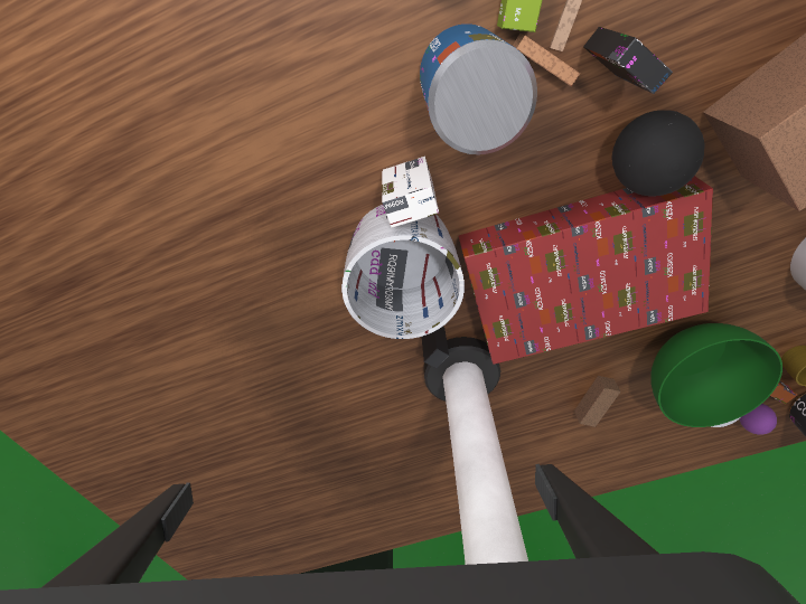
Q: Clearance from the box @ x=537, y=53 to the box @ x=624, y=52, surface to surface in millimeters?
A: 17
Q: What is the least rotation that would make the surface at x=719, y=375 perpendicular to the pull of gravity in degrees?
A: 49
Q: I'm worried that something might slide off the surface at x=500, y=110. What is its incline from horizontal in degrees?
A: 0
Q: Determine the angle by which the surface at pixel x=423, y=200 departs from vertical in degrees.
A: 90
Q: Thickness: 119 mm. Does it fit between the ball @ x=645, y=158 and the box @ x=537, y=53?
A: no
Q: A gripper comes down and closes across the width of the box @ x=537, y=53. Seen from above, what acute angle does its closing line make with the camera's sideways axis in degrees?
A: 58
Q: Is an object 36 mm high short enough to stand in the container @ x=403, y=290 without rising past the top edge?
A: yes
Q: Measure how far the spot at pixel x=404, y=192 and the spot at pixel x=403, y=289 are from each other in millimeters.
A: 149
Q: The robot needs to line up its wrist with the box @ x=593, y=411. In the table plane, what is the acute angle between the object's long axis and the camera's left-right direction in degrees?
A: 73
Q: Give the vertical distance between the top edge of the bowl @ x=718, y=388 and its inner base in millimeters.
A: 58
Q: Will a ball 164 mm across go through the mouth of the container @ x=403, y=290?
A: no
